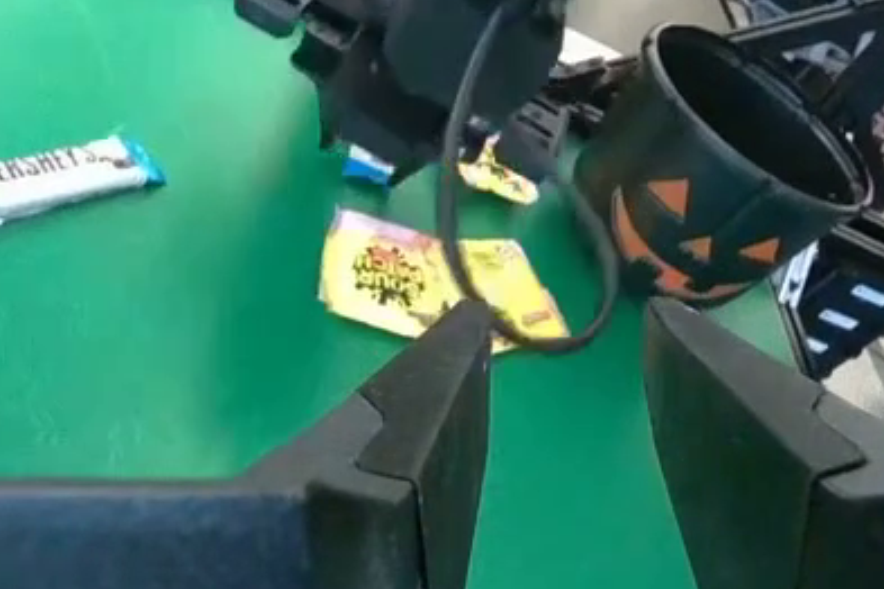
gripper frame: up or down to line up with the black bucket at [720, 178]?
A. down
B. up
A
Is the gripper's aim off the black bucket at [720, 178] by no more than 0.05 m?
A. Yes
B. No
B
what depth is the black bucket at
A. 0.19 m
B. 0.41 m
B
